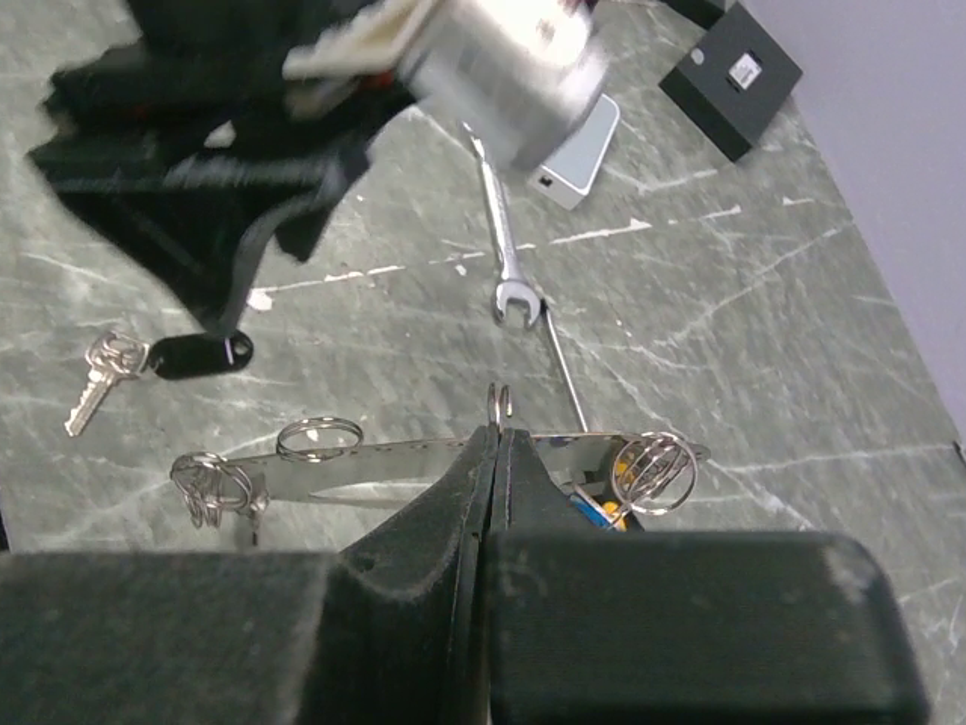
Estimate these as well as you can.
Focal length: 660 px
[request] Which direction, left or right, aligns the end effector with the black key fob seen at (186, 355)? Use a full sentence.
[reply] To line up with the black key fob seen at (186, 355), the gripper must shift left.
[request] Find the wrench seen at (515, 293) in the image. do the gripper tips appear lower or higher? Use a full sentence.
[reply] In the image, the gripper tips appear lower than the wrench seen at (515, 293).
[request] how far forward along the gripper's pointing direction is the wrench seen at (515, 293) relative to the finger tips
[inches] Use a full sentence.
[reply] In the pointing direction, the distance still to close between the jaws and the wrench seen at (515, 293) is 9.0 inches.
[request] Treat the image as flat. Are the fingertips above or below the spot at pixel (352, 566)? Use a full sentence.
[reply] The fingertips appear above the spot at pixel (352, 566) in the image.
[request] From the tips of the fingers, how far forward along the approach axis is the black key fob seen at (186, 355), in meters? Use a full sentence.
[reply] Only counting the approach direction, the black key fob seen at (186, 355) is forward of the fingertip plane by 0.132 meters.
